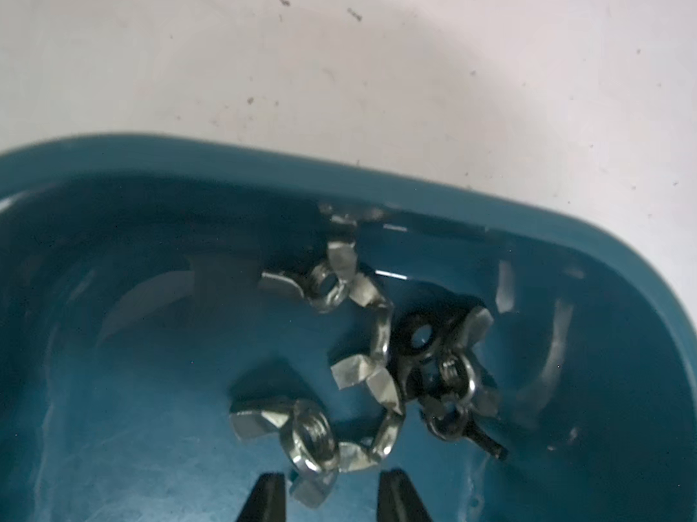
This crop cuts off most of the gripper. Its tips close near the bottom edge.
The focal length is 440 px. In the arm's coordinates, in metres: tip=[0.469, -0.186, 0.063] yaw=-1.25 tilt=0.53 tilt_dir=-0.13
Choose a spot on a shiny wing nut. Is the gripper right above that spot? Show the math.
Shiny wing nut: at (256, 417)
Where the gripper would land: (302, 428)
Gap right in the picture ≈ -0.014 m
Gap up in the picture ≈ 0.003 m
Picture right, in the arm's axes = (cos(yaw), sin(yaw)) = (cos(-1.25), sin(-1.25)) = (0.315, -0.949)
Picture up, in the arm's axes = (-sin(yaw), cos(yaw)) = (0.949, 0.315)
Move = gap right * picture right + gap up * picture up = -0.014 * (0.315, -0.949) + 0.003 * (0.949, 0.315) = (-0.002, 0.014) m
Goal = tip + move = (0.469, -0.186) + (-0.002, 0.014) = (0.467, -0.172) m
Length of the move = sqrt((-0.002)^2 + 0.014^2) = 0.014 m
Lined up (within 0.02 m)? 0.014 < 0.02, so yes
